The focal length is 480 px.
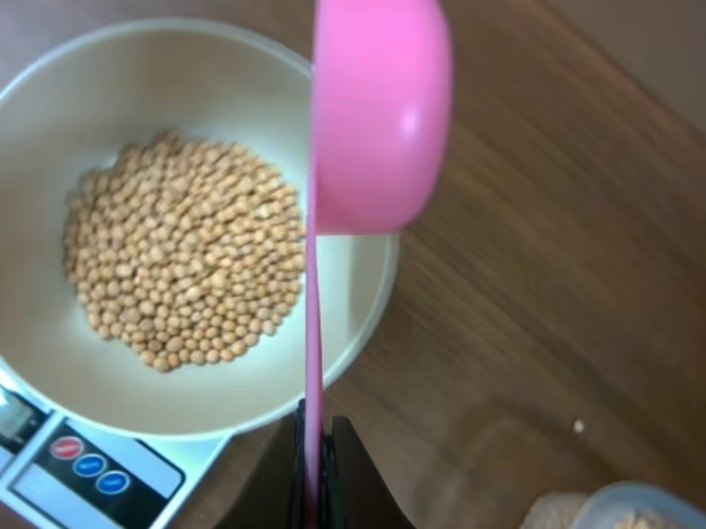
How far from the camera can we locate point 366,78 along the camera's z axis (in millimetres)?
111

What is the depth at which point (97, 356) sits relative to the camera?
203mm

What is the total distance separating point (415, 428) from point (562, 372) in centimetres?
11.2

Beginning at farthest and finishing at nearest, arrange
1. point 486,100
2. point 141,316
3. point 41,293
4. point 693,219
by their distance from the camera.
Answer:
point 693,219, point 486,100, point 141,316, point 41,293

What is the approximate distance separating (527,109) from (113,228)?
30.0cm

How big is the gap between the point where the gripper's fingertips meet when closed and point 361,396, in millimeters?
201

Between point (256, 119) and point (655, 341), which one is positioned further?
point (655, 341)

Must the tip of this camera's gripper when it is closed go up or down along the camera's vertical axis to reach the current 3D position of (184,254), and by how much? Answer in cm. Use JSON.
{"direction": "up", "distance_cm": 3.9}

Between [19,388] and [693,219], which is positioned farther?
[693,219]

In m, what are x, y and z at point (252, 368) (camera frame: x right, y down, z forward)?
(-0.048, 0.049, 0.224)

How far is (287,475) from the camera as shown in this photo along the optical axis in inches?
2.65

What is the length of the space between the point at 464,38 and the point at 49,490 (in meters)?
0.39

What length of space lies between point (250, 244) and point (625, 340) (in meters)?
0.28

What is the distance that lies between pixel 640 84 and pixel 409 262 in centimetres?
25.7

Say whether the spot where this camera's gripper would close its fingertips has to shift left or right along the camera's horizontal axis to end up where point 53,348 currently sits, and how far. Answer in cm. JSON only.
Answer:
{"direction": "left", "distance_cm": 11.4}

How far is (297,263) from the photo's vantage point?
246 mm

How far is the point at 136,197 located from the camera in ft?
0.74

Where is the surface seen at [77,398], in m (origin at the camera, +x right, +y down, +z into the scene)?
(-0.101, 0.049, 0.167)

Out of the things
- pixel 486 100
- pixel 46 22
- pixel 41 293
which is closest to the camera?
pixel 41 293

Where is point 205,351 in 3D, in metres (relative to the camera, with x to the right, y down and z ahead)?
(-0.073, 0.043, 0.229)

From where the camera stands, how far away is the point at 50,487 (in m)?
0.22

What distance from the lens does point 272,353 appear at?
0.754 feet

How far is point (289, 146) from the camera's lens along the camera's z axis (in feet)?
0.79

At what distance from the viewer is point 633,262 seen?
36.4 centimetres

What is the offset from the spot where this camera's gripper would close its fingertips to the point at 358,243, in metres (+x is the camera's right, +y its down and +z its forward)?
(0.010, -0.045, 0.128)

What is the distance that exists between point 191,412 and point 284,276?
0.08 m
